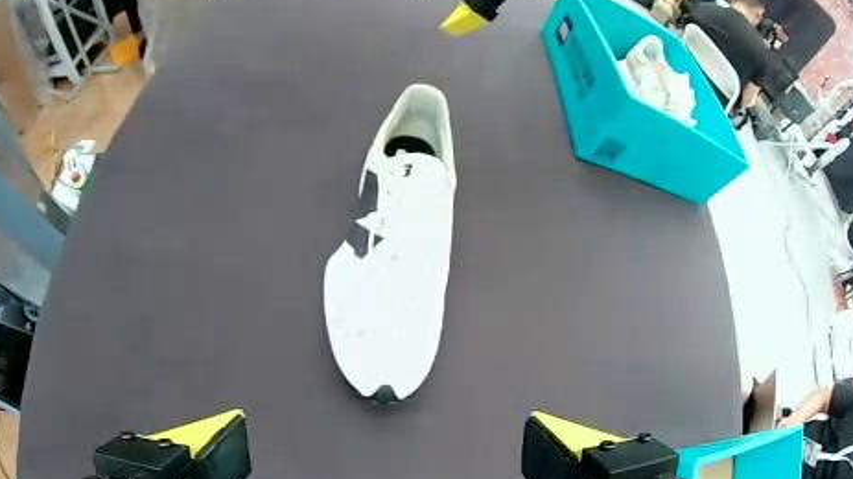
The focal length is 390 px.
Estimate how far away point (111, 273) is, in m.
0.342
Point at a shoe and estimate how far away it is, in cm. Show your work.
Location: (387, 271)
Endpoints: (348, 236), (450, 249)
Span in pixels = √((450 - 348)² + (249 - 236)²) = 103 px
Real span ≈ 9.0 cm
Distance from the camera = focal length · real span / span in pixels = 390 · 9.0 / 103 = 34.1 cm
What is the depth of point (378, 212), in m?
0.325
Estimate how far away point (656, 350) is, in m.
0.407
